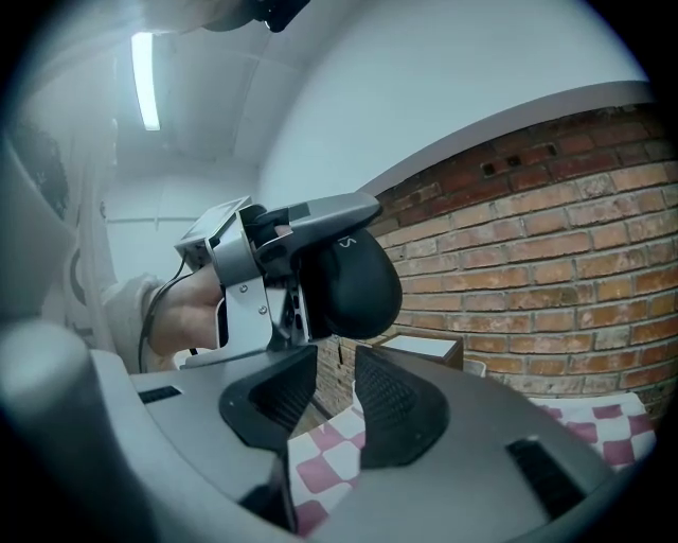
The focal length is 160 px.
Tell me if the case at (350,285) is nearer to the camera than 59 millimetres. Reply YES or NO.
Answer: NO.
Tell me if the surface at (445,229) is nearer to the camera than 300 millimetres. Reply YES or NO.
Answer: NO.
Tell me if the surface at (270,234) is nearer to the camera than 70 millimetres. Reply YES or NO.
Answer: NO.
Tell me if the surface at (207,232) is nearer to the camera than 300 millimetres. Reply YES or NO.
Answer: YES.
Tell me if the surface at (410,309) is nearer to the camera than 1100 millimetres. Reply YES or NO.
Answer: YES.
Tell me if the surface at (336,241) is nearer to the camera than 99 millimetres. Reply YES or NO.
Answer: NO.
